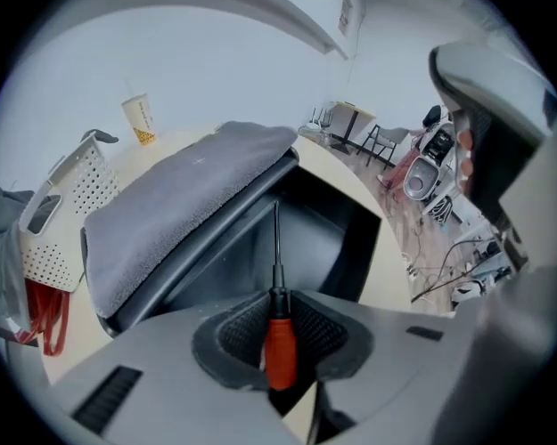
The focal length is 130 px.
Between the surface at [244, 133] and the surface at [317, 222], the nearer to the camera turns out to be the surface at [244, 133].
Between the surface at [244, 208] and the surface at [339, 235], the nearer to the camera turns out to be the surface at [244, 208].
Between the surface at [299, 274] and the surface at [398, 237], the nearer to the camera turns out to be the surface at [299, 274].
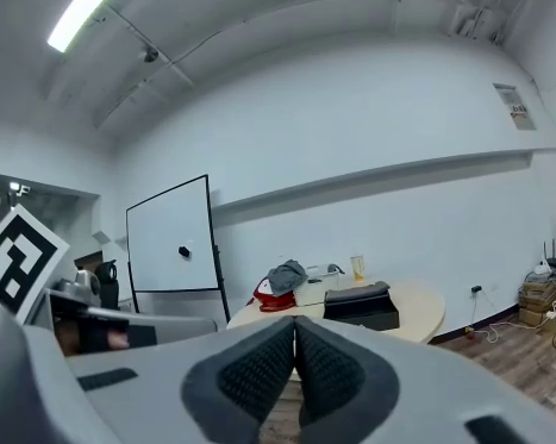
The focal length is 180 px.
Between the surface at [281, 277] and the surface at [333, 222], the nearer to the camera turns out to be the surface at [281, 277].
Between the surface at [167, 208] and the surface at [363, 101], the nearer to the camera turns out to be the surface at [363, 101].
Between the surface at [398, 305] and the surface at [311, 166], the nearer to the camera turns out to be the surface at [398, 305].
